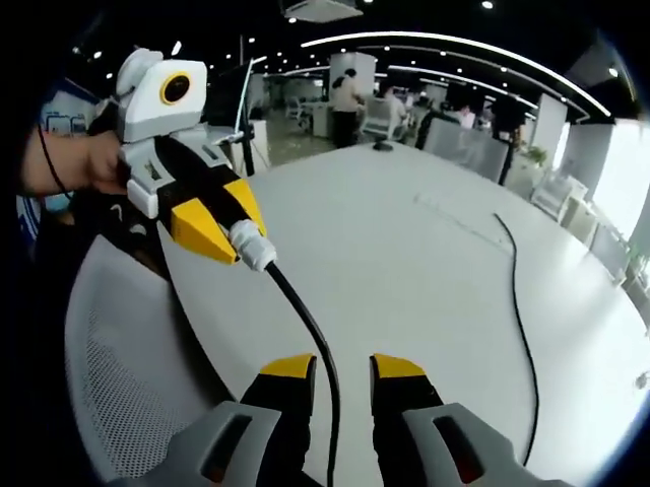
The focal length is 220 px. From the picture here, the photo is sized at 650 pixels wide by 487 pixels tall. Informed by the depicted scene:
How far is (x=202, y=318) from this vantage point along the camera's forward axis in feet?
0.86

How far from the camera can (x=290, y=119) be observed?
4.21 meters

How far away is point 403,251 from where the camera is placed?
0.39 meters

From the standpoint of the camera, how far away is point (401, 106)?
2.46m

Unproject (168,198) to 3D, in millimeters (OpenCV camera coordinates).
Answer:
(-100, -33, 98)

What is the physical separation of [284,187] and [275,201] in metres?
0.08

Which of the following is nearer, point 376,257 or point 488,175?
point 376,257

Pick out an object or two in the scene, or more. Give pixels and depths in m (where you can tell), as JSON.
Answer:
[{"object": "cable", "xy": [305, 315]}, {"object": "gland", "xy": [251, 247], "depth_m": 0.115}]

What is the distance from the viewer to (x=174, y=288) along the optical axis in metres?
0.30

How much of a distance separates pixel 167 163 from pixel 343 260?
30.0cm

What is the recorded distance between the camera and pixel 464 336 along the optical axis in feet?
0.84

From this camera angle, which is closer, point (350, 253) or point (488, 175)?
point (350, 253)

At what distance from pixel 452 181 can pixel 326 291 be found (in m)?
0.70

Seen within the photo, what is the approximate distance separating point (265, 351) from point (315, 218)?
296 mm

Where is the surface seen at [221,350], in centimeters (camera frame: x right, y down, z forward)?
(-14.7, 12.7, 23.1)

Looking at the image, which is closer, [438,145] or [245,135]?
[245,135]

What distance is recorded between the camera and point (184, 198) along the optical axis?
0.346ft

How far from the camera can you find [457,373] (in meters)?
0.22
